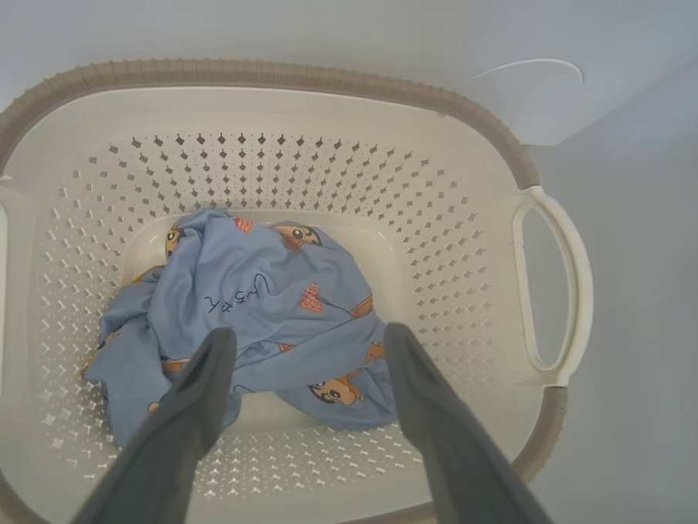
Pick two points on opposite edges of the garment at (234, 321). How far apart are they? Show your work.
True span ≈ 19.5 cm
Opposite edges: (100, 331), (374, 312)
Span in pixels = √((374 - 100)² + (331 - 312)²) = 275 px
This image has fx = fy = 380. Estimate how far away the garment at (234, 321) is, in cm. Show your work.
Depth = focal length × true span / span in pixels = 380 × 19.5 / 275 = 26.9 cm
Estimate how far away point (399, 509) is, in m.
0.182
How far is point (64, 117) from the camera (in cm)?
17.7
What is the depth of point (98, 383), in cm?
23.7
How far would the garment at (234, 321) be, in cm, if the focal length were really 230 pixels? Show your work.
Depth = focal length × true span / span in pixels = 230 × 19.5 / 275 = 16.3 cm
